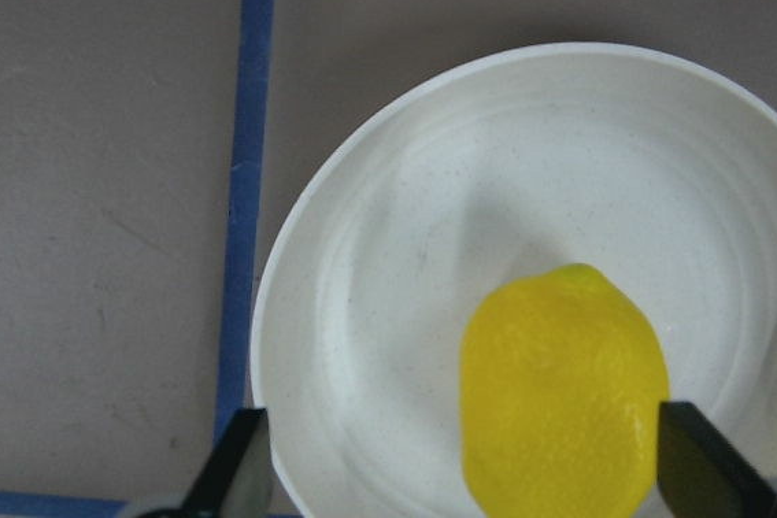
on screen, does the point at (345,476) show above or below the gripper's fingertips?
Below.
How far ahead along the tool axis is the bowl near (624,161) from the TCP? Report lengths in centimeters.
6.2 centimeters.
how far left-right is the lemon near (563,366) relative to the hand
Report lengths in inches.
1.1 inches right.
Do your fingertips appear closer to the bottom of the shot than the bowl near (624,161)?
Yes.
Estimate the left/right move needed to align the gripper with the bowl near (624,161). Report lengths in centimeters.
5.9 centimeters right.
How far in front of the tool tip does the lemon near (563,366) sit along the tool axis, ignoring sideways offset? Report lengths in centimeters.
1.3 centimeters.
